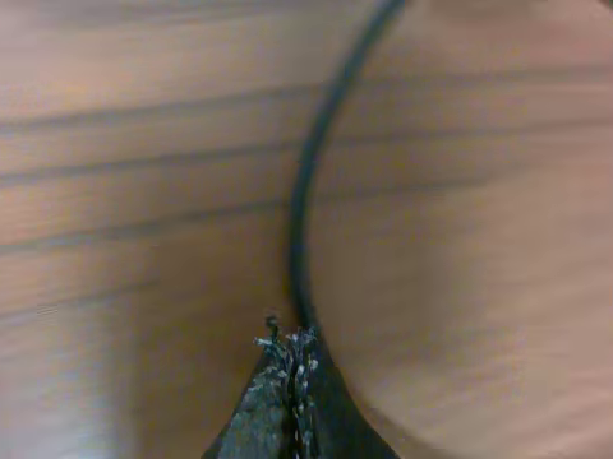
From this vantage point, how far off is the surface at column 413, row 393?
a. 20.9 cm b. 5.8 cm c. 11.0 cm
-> c
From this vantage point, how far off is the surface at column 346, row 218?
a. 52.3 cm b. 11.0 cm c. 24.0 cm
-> b
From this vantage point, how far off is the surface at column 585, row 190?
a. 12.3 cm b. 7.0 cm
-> a
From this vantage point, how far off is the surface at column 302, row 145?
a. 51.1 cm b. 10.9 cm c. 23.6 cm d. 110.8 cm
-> b
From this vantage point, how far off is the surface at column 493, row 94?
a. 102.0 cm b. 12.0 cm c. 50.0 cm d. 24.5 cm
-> b
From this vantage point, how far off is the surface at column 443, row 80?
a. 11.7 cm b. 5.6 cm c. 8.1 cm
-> a
